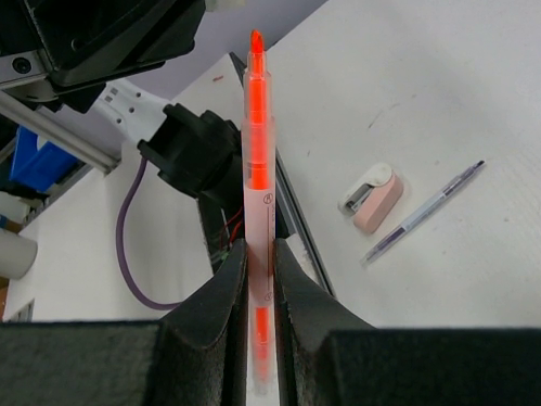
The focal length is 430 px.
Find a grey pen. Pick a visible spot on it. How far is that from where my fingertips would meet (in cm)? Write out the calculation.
Where the fingertips would meet: pixel (262, 238), depth ≈ 14.9 cm
Grey pen: pixel (435, 202), depth ≈ 38.7 cm
Ahead = object depth - fingertip depth = 38.7 - 14.9 = 23.8 cm
Right of the fingertips ≈ 15.5 cm
Down from the fingertips ≈ -0.4 cm
Straight-line distance = sqrt(ahead^2 + right^2 + down^2) = sqrt(23.8^2 + 15.5^2 + (-0.4)^2) = 28.4 cm
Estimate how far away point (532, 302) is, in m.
0.311
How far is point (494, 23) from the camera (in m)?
0.445
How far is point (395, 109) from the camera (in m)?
0.471
